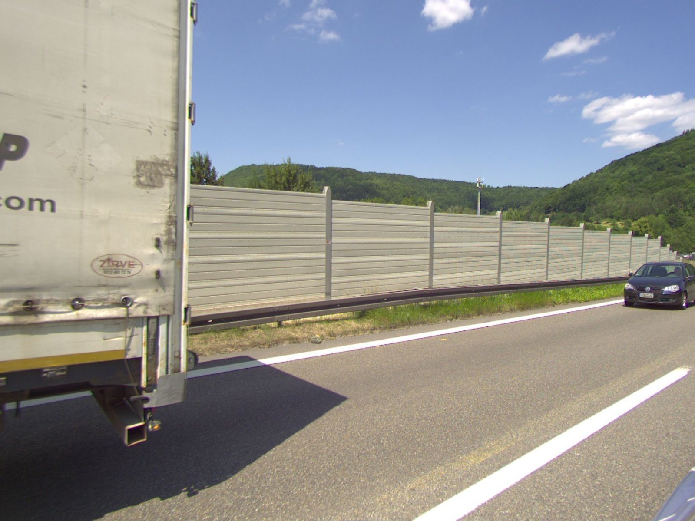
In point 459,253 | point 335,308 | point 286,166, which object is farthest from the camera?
point 286,166

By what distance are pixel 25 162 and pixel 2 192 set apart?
169 mm

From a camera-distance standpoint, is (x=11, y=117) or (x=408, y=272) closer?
(x=11, y=117)

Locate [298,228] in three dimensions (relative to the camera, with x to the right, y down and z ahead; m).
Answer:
(-1.17, -0.76, 10.50)

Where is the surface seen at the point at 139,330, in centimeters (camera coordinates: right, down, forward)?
(-320, 103, 674)

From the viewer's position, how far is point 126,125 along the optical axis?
2.44 metres

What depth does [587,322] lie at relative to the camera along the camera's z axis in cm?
985

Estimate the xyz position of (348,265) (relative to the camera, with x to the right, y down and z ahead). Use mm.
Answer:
(42, 133, 11513)

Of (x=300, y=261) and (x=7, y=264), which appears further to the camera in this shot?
(x=300, y=261)

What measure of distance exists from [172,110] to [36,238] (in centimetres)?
99

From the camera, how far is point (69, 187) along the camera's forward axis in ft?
7.49

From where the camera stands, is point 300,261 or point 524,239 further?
point 524,239

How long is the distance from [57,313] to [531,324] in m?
9.39

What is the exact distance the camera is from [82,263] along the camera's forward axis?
7.57ft

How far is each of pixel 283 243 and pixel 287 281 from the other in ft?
2.90

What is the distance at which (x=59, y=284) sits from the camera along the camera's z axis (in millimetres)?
2237

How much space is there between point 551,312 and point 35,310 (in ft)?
39.5

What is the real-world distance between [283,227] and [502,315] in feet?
19.6

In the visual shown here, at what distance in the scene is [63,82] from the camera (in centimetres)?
224

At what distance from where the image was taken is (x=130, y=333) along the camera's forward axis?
6632 mm

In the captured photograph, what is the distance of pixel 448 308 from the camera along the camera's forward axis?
418 inches

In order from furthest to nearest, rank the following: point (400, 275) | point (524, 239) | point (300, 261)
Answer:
point (524, 239) → point (400, 275) → point (300, 261)

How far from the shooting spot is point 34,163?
216 centimetres
